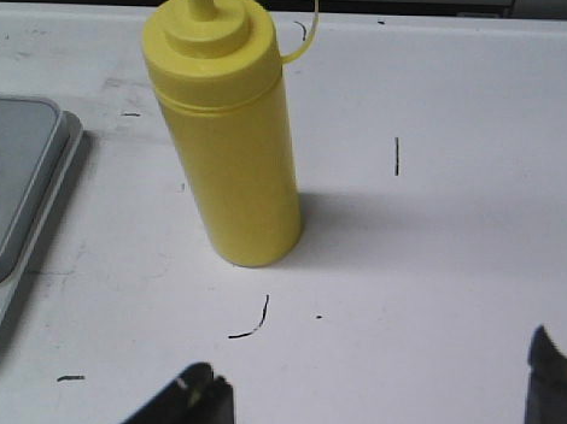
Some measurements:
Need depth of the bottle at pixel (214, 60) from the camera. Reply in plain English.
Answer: 261 millimetres, roughly.
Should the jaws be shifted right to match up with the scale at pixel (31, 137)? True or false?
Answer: False
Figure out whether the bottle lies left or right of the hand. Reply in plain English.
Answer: left
